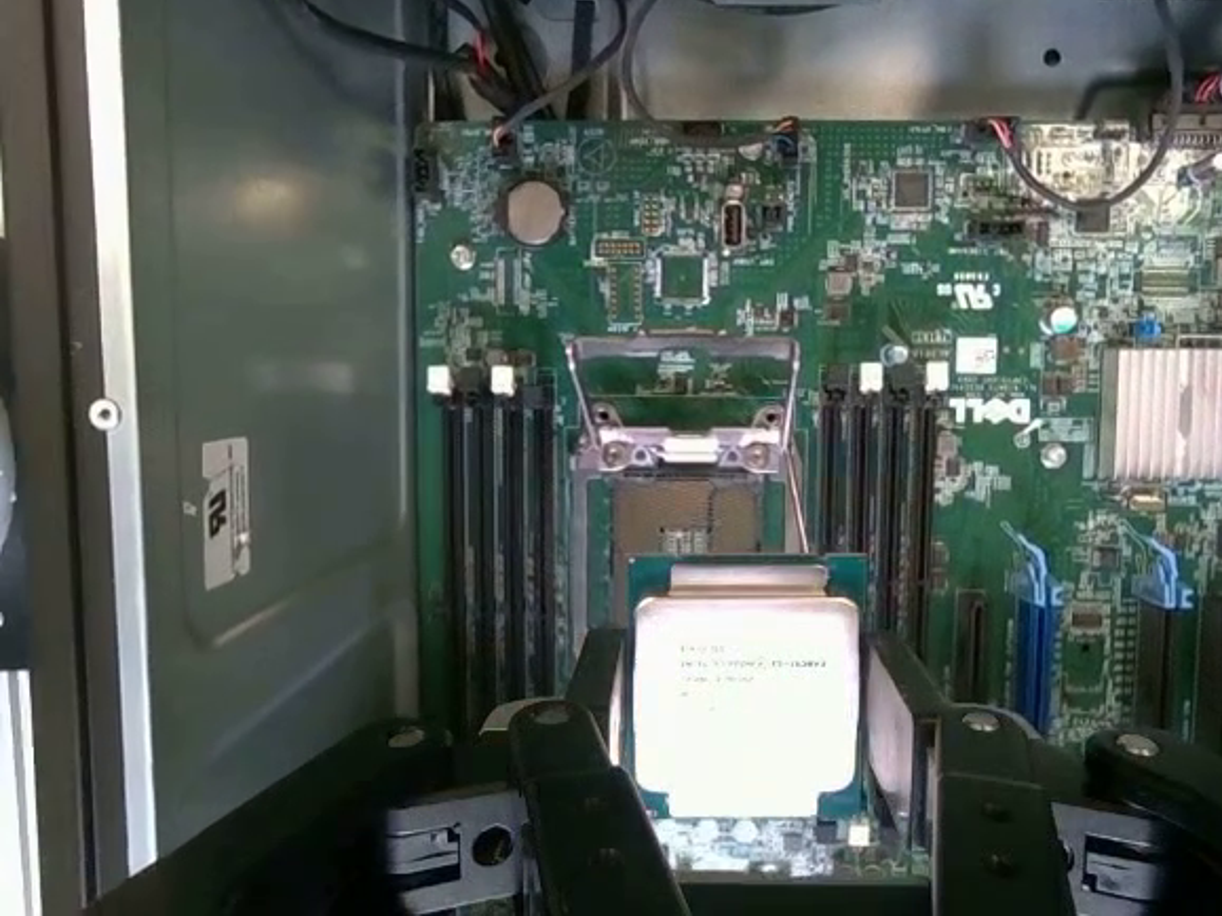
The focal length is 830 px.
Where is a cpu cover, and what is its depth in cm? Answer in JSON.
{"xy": [686, 383], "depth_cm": 27.4}
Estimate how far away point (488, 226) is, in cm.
27.2
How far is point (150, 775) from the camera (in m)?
0.131
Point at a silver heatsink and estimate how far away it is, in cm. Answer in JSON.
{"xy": [1176, 410], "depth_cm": 25.6}
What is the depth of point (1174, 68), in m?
0.234
